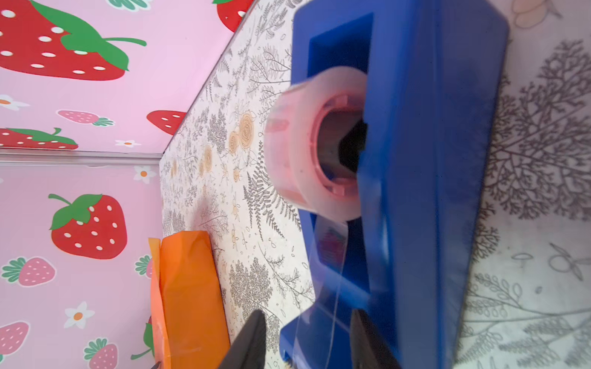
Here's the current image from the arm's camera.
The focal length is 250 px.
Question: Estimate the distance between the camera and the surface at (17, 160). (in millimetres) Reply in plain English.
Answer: The estimated depth of the surface at (17, 160) from the camera is 697 millimetres.

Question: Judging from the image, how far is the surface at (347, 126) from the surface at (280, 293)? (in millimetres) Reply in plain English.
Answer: The direct distance between the surface at (347, 126) and the surface at (280, 293) works out to 207 millimetres.

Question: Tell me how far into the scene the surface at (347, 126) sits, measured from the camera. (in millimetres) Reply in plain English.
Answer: Along the camera's viewing axis, the surface at (347, 126) is 80 millimetres out.

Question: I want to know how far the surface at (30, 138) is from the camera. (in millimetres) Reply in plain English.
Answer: The distance from the camera to the surface at (30, 138) is 651 millimetres.

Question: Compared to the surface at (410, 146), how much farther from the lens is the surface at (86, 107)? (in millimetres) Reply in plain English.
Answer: The range offset of the surface at (86, 107) beyond the surface at (410, 146) is 464 millimetres.

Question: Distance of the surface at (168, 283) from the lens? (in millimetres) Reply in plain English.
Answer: Seen from the camera, the surface at (168, 283) lies at a depth of 353 millimetres.

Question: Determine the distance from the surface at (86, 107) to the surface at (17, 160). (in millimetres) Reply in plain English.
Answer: Measured point to point, the surface at (86, 107) and the surface at (17, 160) are 350 millimetres apart.

